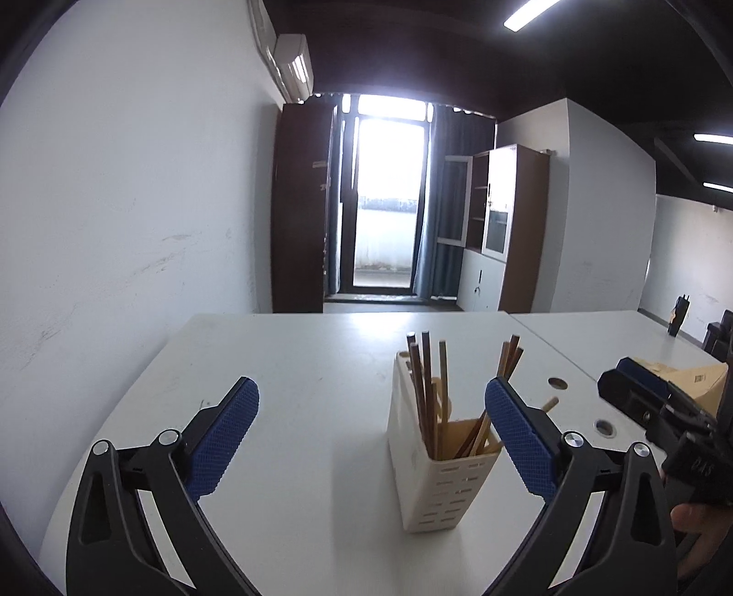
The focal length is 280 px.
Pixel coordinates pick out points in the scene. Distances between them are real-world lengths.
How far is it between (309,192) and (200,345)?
62.96 inches

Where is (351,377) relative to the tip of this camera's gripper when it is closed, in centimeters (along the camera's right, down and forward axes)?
(-4.4, 12.8, 47.1)

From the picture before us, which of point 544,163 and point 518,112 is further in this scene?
point 518,112

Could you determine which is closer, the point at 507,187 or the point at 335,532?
the point at 335,532

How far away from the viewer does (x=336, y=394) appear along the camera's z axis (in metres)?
0.542

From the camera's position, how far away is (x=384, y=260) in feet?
10.967

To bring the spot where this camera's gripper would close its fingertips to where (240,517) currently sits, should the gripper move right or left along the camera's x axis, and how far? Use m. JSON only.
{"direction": "left", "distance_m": 0.172}

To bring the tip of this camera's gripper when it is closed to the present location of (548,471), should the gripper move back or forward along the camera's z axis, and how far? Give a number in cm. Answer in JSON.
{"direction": "back", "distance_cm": 7.2}

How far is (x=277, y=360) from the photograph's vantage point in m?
0.644

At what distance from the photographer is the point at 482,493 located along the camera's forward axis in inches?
12.63

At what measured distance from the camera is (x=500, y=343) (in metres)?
0.774

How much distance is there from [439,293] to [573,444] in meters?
3.297

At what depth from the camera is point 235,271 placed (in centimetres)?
133.6

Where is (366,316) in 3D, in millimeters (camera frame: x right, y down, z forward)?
(-16, 41, 921)

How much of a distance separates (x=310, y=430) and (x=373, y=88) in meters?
3.074

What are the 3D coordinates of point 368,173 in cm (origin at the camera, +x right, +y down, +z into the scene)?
(-4.0, -147.3, 295.3)

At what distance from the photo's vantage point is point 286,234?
205.3 cm

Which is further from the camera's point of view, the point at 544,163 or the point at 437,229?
the point at 437,229

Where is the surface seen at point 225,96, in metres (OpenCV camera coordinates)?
(-0.631, -0.888, 0.841)

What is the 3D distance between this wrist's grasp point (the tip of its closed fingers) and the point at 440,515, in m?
0.242

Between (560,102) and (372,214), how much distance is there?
2.389 metres

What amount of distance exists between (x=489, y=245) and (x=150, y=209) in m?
2.534

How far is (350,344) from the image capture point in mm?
742

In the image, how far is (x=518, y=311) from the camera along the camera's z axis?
2333 millimetres

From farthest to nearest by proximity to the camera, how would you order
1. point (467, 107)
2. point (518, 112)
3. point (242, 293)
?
1. point (467, 107)
2. point (518, 112)
3. point (242, 293)

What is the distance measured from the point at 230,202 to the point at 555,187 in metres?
2.429

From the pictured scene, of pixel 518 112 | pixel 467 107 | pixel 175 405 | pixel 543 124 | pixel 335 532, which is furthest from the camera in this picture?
pixel 467 107
